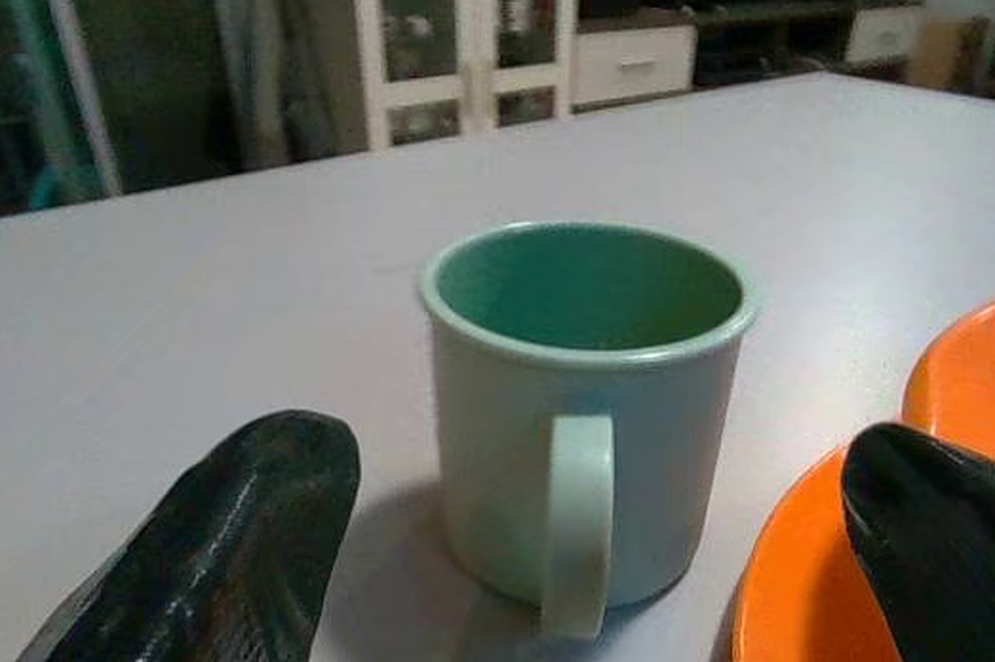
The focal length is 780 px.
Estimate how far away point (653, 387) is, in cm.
16.0
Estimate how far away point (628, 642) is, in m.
0.18
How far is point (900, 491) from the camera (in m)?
0.09
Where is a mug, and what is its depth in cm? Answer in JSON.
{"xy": [562, 453], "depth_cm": 15.1}
